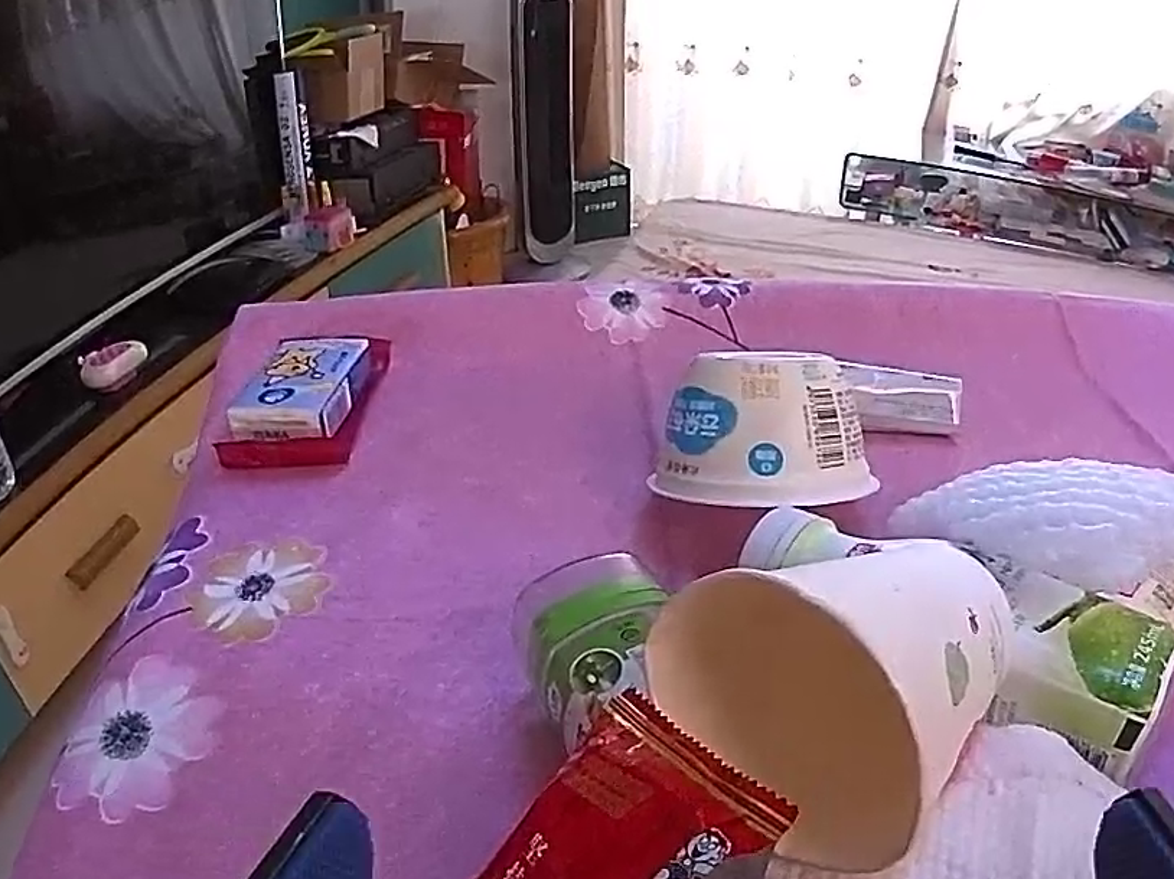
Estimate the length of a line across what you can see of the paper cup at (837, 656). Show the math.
Actual size ≈ 5.9 cm
Endpoints: (767, 572), (943, 784)
Apparent size = √((943 − 767)² + (784 − 572)²) = 276 px
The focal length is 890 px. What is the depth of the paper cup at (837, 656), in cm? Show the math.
Depth = focal length × actual size / apparent size = 890 × 5.9 / 276 = 19.0 cm
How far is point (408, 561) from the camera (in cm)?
34.3
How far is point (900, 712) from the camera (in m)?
0.175
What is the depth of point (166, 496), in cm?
123.3
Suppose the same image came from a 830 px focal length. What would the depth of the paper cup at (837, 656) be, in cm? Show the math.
Depth = focal length × actual size / apparent size = 830 × 5.9 / 276 = 17.7 cm
